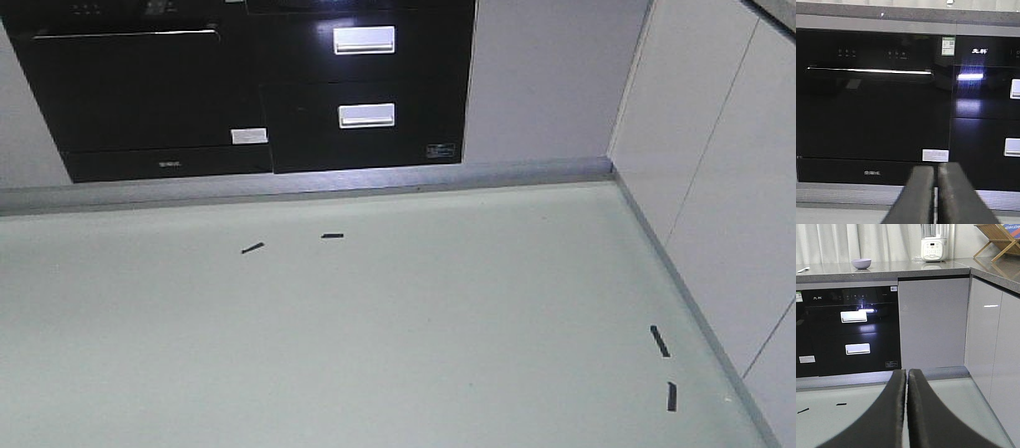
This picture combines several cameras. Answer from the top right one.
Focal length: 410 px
Prompt: distance from camera to the point at 813,97? [m]
Response: 1.52

Prompt: Is it the case that the point at 991,24 is closer to the camera than the point at 823,161? Return a boolean.
Response: True

Prompt: Report the depth value at the point at 941,158. [m]
Response: 1.60

